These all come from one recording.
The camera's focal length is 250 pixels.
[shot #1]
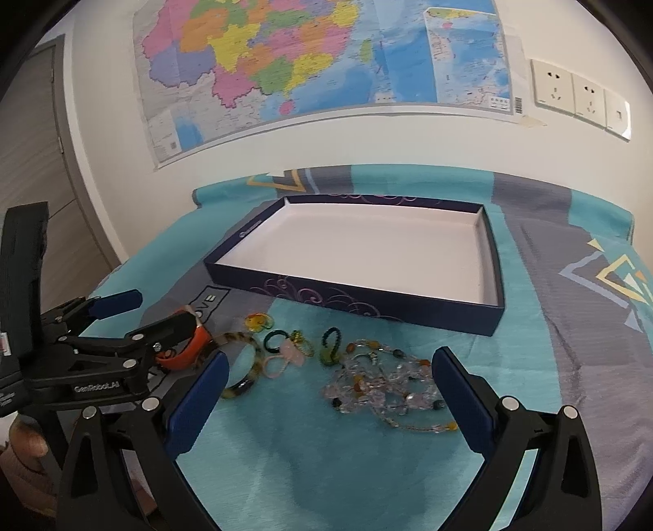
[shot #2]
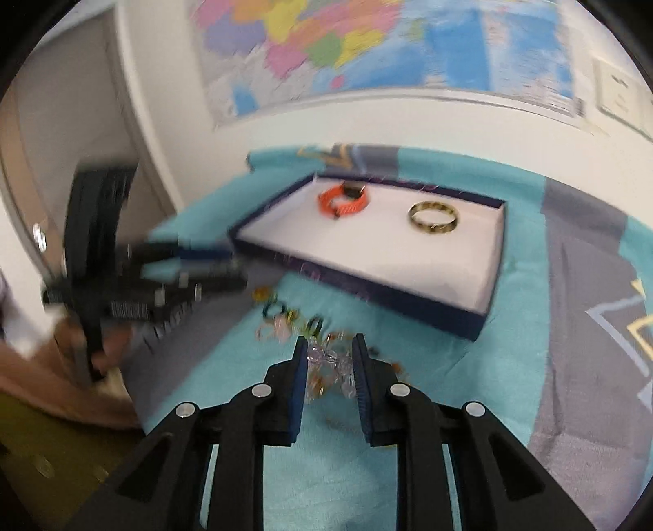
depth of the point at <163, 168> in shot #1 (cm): 60
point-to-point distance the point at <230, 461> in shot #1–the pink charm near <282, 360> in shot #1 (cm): 9
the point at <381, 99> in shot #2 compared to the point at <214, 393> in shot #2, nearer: point at <214, 393> in shot #2
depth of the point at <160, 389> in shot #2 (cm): 17
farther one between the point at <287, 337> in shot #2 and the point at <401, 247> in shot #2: point at <401, 247> in shot #2
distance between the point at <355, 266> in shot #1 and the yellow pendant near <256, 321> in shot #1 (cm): 11
